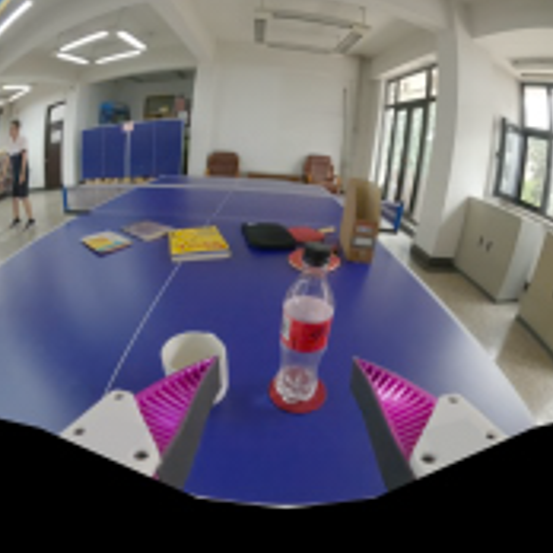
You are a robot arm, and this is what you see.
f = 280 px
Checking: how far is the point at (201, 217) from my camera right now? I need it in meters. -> 1.259 m
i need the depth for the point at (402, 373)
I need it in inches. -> 17.9 in
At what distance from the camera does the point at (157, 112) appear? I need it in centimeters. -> 710.9 cm
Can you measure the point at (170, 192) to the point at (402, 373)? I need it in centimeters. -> 176.2 cm
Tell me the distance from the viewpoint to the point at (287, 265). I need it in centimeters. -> 85.3 cm
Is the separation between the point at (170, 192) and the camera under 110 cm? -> nope
